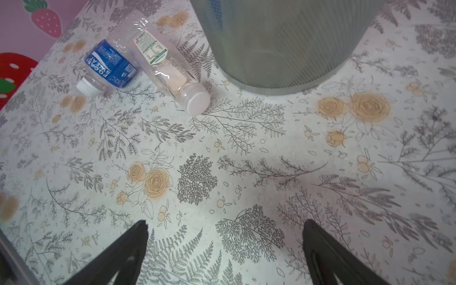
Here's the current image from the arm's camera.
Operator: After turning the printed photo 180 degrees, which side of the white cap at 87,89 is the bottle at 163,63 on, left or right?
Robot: Left
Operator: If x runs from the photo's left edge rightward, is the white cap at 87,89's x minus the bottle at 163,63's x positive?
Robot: No
